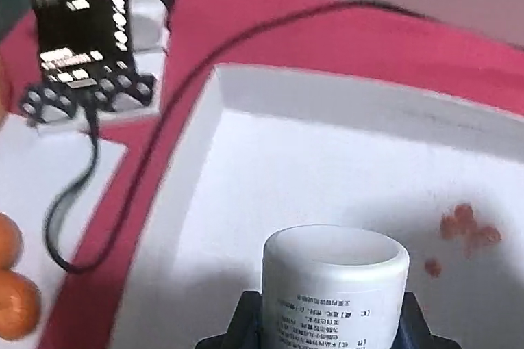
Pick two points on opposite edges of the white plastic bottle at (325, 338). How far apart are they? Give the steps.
Actual span ≈ 3.2 cm
Opposite edges: (261, 331), (390, 347)
Apparent span = √((390 - 261)² + (347 - 331)²) = 130 px
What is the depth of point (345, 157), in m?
0.273
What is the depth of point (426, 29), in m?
0.339
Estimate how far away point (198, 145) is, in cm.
24.7
